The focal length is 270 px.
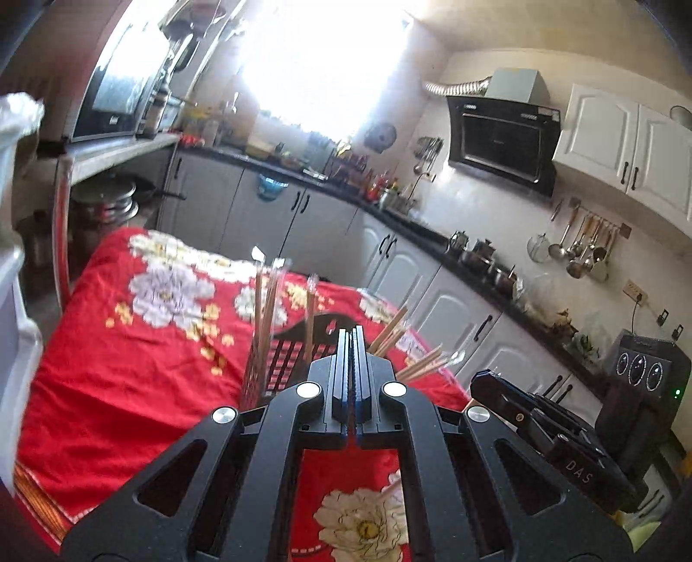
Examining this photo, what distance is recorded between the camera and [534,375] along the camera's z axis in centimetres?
75.6

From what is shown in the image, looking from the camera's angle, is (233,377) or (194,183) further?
(194,183)

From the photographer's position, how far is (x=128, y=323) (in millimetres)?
300

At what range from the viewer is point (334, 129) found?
2.013 meters

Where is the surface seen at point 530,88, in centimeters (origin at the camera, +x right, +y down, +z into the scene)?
(111.2, -112.9, 100.3)

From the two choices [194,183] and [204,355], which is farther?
[194,183]

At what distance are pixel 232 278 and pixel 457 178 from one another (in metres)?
1.851

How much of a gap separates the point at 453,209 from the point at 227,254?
1597 millimetres

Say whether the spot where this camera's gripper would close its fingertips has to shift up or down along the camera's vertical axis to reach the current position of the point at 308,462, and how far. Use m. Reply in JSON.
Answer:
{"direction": "down", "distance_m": 0.189}

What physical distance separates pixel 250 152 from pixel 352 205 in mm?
811

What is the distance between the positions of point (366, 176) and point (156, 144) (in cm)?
179.8

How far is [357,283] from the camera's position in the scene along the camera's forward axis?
1.725 metres

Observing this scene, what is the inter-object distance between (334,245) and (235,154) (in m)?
0.929

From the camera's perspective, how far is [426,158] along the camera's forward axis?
2085mm

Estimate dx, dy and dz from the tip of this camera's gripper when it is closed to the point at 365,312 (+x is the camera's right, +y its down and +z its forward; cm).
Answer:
(5.1, 5.7, 54.2)

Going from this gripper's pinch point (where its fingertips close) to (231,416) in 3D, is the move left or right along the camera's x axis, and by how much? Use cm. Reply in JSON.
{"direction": "left", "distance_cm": 3.1}

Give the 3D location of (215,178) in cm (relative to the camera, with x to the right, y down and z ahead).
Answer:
(-73.1, -54.7, 130.3)

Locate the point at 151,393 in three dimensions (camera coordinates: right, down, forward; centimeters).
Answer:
(-23.4, 14.1, 23.5)

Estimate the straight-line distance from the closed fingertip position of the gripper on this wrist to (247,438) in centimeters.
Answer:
7.6

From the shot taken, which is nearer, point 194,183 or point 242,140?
point 194,183

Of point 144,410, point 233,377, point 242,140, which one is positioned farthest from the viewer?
point 242,140

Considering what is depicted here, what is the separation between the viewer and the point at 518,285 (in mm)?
882

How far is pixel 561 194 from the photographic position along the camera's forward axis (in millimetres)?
1136

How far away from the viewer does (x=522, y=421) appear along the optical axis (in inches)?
4.53

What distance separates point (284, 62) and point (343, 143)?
88.4cm

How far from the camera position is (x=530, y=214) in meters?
1.307

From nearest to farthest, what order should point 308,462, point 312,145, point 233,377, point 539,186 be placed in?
point 308,462, point 233,377, point 539,186, point 312,145
